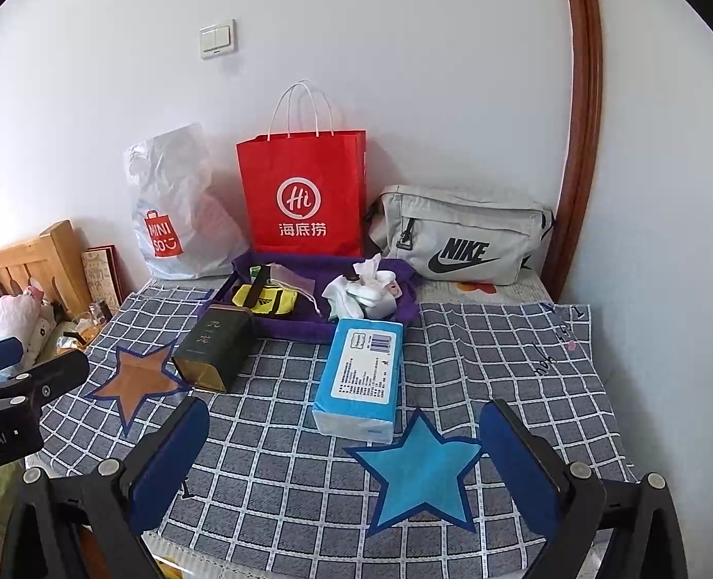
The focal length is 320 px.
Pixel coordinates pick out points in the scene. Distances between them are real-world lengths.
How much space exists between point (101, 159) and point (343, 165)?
0.727 meters

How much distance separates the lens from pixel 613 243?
49.9 cm

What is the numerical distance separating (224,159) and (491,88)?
617 millimetres

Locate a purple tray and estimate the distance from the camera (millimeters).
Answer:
(287, 327), 471 millimeters

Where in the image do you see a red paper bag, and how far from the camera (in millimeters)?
[304,194], 578 millimeters

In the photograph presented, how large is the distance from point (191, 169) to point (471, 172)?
0.577 m

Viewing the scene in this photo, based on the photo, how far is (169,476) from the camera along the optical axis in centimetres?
6.9

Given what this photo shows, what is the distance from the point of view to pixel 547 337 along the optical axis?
48.7cm

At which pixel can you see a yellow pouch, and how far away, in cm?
(263, 301), 52.0 cm

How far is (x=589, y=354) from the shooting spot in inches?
18.96

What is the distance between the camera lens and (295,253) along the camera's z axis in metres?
0.649

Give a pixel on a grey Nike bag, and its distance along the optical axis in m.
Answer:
[462,235], 0.576 m

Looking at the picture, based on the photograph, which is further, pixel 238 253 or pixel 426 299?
pixel 238 253

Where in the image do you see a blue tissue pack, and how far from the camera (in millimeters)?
(360, 378), 355 millimeters

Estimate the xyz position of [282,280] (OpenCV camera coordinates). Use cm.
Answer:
(-13.2, -1.7, 56.4)

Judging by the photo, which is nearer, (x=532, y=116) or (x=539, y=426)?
(x=539, y=426)

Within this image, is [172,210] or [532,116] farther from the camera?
[532,116]

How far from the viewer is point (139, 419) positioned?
341 mm

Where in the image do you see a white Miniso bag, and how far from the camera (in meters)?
[178,209], 0.518 meters

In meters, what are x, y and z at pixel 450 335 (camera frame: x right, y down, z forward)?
(0.149, 0.071, 0.486)

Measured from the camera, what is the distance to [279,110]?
23.36 inches

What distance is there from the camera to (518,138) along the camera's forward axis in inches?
23.32

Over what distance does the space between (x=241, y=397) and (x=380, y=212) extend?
1.492 ft
